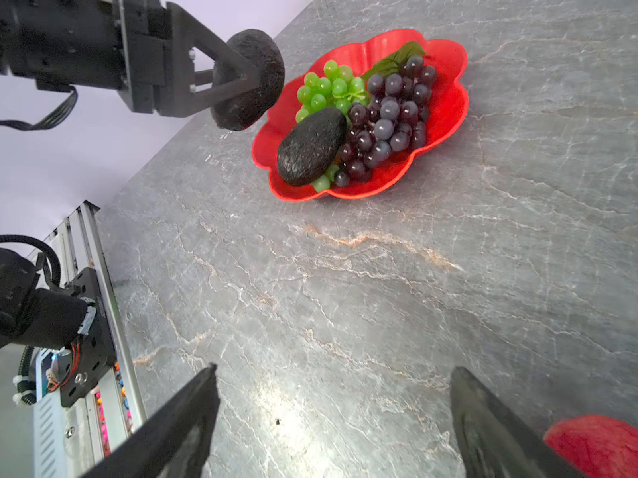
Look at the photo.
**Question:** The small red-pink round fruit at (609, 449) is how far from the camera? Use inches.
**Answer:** 4.6 in

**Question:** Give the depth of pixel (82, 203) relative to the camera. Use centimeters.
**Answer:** 60.0 cm

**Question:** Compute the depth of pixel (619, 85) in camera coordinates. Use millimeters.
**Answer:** 232 mm

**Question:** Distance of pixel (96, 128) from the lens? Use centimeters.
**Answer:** 55.5 cm

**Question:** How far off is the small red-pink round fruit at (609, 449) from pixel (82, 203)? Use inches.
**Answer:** 32.0 in

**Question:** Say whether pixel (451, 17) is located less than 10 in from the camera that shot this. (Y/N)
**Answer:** N

